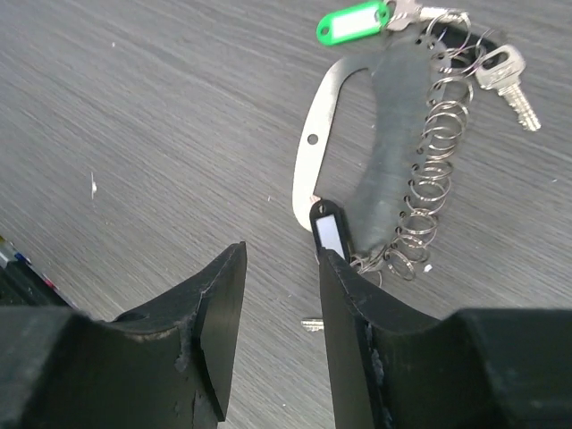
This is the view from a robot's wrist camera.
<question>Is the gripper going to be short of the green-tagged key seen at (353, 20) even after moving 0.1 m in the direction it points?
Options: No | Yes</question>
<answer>Yes</answer>
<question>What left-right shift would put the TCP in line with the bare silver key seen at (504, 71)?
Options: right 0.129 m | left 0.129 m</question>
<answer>right 0.129 m</answer>
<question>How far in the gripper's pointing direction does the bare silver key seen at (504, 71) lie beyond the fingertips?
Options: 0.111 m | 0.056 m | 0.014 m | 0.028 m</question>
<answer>0.111 m</answer>
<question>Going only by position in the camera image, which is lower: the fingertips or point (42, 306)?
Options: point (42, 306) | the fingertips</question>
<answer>point (42, 306)</answer>
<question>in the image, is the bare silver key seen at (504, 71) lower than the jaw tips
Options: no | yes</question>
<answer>no</answer>
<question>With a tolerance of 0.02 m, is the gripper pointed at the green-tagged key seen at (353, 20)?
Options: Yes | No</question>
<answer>No</answer>
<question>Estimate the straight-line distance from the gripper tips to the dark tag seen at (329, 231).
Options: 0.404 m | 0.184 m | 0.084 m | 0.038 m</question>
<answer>0.084 m</answer>
